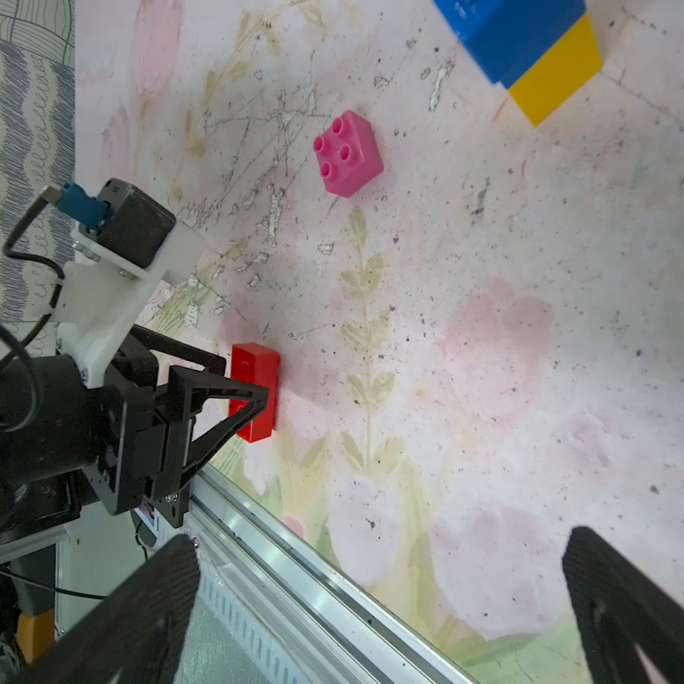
Q1. Work out how far the gripper fingertips are from the pink square brick at (349,152). Report lengths in cm.
A1. Distance is 18.6 cm.

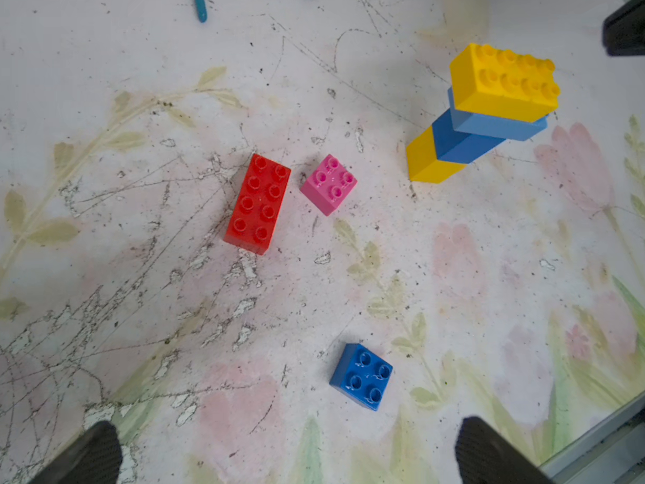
Q2. Work out how far the gripper fingertips are from the loose red brick. Report lengths in cm.
A2. Distance is 18.0 cm.

